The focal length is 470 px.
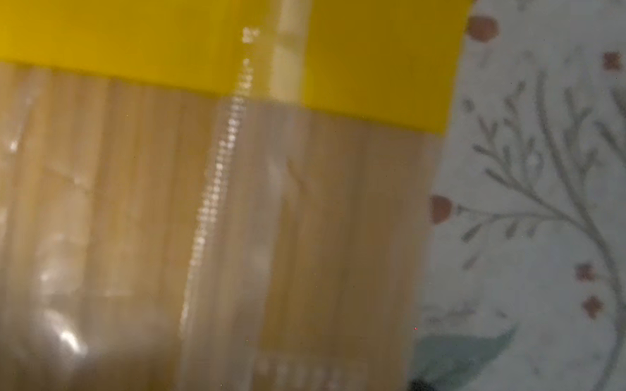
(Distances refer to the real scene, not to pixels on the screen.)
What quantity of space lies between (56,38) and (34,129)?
12 millimetres

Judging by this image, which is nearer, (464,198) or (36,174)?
(36,174)

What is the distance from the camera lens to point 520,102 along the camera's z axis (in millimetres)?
109

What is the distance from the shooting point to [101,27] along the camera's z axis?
5.8 cm

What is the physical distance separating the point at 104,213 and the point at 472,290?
7.8 centimetres

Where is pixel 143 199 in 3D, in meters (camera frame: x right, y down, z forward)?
(-0.023, 0.001, 0.062)

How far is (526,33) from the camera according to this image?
0.353 feet

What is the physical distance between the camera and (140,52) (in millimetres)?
60

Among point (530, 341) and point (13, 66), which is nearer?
point (13, 66)

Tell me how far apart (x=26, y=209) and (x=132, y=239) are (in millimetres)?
16

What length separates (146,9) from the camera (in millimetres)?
60

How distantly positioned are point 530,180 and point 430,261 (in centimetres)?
2.5

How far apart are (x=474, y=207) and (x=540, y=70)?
0.092 feet

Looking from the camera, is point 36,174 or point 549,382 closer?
point 36,174

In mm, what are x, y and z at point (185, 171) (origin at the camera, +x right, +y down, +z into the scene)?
(-18, -3, 64)

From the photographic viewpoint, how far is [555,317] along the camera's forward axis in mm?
117

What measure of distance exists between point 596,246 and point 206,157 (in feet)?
0.284

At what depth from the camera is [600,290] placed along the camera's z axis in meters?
0.119

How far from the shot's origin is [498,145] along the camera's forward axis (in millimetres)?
109

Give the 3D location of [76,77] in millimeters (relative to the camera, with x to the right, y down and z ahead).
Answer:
(-32, -15, 58)

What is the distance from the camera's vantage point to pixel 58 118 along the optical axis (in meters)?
0.058
